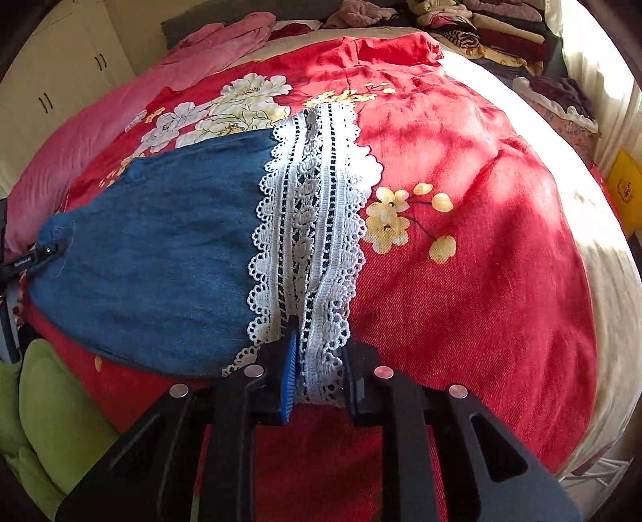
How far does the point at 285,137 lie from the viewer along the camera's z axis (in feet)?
0.568

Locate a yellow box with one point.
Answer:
(625, 189)

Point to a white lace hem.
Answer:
(312,200)

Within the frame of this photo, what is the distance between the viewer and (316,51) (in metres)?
0.335

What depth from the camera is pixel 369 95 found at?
23.7cm

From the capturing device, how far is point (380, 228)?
136 millimetres

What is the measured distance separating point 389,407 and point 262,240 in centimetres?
11.0

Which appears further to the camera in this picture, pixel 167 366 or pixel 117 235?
pixel 117 235

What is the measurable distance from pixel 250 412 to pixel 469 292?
10.7cm

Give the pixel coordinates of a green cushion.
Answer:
(48,421)

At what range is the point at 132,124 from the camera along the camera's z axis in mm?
472

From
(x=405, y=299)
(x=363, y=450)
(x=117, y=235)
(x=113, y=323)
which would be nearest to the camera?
(x=363, y=450)

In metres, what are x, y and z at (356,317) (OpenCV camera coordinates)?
(0.018, 0.025, 0.115)

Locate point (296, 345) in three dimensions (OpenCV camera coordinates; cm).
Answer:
(-0.9, 3.3, 9.6)

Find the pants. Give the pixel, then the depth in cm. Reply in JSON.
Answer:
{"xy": [159, 249], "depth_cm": 15.8}

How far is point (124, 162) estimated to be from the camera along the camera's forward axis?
0.302 m

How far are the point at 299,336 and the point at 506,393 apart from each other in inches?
3.85

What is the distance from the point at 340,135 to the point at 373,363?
0.142 m

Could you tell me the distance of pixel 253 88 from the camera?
33.1cm

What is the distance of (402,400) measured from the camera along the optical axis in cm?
6.2

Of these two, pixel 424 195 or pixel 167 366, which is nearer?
pixel 167 366
